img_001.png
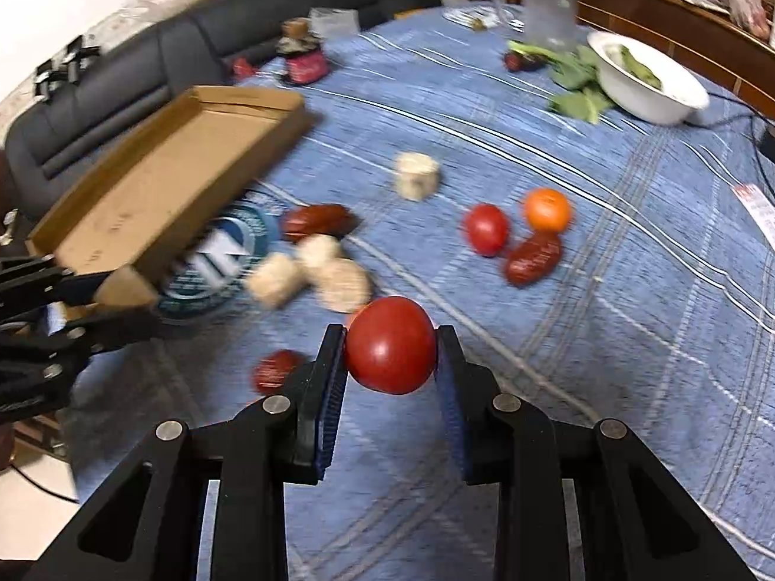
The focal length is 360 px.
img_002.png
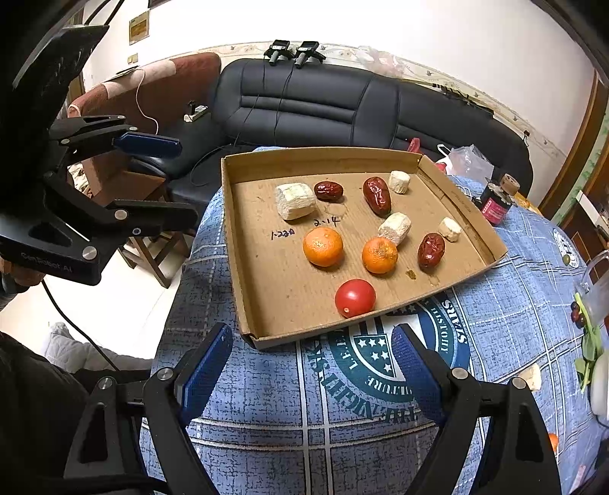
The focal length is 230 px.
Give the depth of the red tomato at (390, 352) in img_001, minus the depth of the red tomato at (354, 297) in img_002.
-6.1 cm

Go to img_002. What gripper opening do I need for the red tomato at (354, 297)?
3.1 cm

